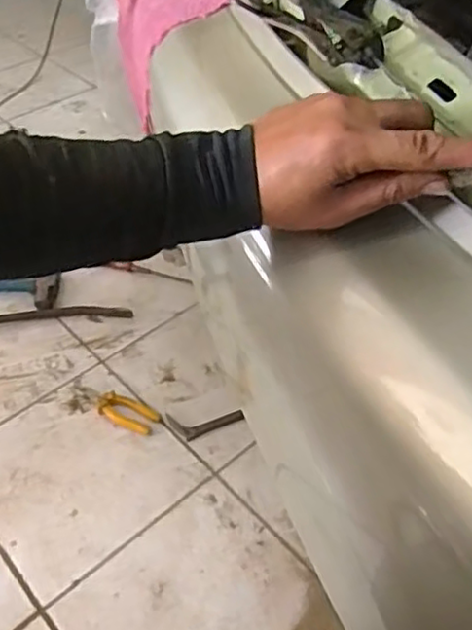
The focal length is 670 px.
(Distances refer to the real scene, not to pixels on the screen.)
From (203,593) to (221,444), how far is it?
0.240 metres

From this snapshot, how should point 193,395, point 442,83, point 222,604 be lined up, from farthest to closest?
point 193,395 > point 222,604 > point 442,83

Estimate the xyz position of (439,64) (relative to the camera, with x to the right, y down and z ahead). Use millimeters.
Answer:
(156, -192, 510)

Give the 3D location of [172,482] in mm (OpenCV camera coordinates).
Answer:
(-99, 258, 1050)

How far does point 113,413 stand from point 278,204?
2.652ft

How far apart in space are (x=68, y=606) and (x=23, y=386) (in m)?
0.407

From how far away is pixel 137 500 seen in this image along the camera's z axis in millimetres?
1025

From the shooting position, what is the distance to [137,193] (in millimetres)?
389

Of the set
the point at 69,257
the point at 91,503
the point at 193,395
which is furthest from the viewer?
the point at 193,395

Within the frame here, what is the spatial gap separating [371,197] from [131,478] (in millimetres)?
775

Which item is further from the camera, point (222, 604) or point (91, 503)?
point (91, 503)

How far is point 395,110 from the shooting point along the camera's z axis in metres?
0.383

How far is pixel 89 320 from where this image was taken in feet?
4.254

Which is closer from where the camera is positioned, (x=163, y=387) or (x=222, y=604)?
(x=222, y=604)

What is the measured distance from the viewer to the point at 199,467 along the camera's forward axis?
106.9 centimetres

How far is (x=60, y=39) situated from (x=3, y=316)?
1515 mm

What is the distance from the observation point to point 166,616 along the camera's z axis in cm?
90.6

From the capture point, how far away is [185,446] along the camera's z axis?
109.6 centimetres

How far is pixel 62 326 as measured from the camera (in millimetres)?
1287

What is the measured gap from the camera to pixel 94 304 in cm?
134.3

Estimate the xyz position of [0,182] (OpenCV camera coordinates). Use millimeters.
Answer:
(-140, -78, 386)

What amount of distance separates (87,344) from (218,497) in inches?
15.76
